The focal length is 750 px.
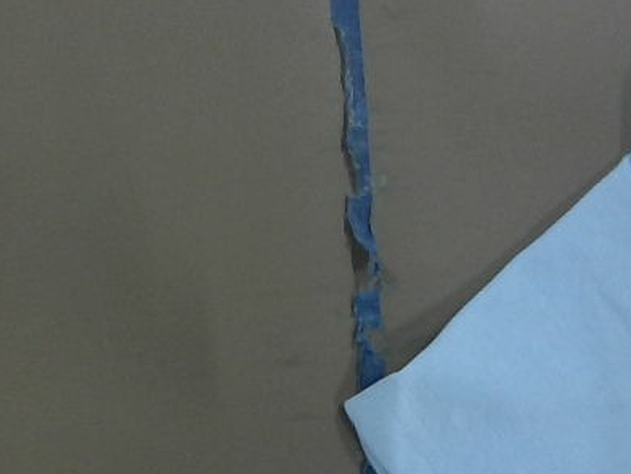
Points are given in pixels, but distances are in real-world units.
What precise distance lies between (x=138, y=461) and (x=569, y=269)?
0.158m

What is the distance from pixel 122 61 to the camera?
0.779ft

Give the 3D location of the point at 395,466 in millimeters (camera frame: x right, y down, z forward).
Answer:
(26, 73, 237)

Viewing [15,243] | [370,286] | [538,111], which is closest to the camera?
[15,243]

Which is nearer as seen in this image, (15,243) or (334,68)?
(15,243)

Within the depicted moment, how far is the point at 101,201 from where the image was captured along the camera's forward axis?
0.231 m

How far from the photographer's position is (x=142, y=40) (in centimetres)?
23.9

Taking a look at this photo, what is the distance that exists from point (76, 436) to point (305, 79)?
13.3 cm

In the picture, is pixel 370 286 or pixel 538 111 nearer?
pixel 370 286

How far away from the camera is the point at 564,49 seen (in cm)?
27.2

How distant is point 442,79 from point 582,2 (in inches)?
2.57

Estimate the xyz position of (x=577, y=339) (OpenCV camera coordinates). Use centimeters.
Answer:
(9.1, 3.6, 26.0)

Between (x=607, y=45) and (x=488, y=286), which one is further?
(x=607, y=45)

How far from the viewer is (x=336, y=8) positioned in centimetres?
25.5

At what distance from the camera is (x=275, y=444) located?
0.234 metres

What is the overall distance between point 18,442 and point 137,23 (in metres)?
0.133

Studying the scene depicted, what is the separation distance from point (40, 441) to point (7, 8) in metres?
0.131

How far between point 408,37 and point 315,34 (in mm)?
33

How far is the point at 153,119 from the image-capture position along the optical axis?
23.7 centimetres

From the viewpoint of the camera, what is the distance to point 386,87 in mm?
255

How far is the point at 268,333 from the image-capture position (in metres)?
0.238

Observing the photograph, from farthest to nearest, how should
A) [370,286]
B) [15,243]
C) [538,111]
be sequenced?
[538,111]
[370,286]
[15,243]

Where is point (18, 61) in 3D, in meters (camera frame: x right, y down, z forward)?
(-0.091, -0.054, 0.231)
